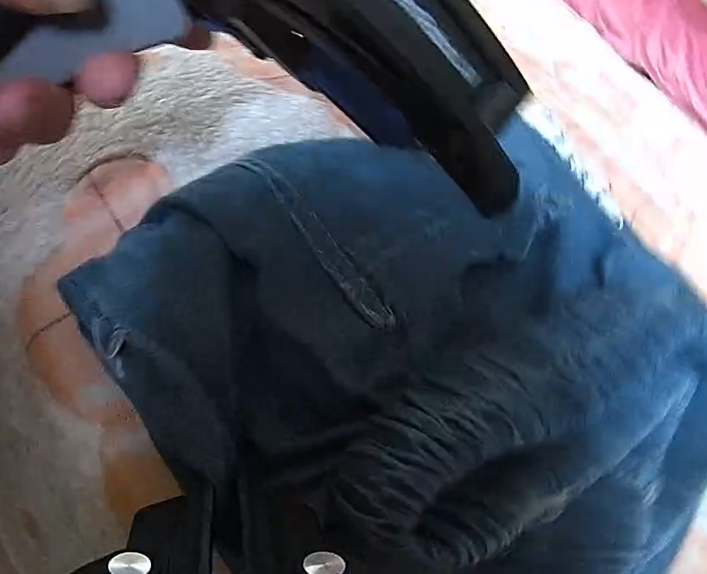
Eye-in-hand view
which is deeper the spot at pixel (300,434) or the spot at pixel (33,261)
spot at pixel (33,261)

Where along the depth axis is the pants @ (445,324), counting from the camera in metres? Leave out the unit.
0.137

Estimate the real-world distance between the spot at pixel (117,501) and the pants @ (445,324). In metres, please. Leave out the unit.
0.098

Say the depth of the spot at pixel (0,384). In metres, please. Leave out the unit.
0.136

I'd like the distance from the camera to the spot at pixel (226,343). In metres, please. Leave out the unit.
0.123

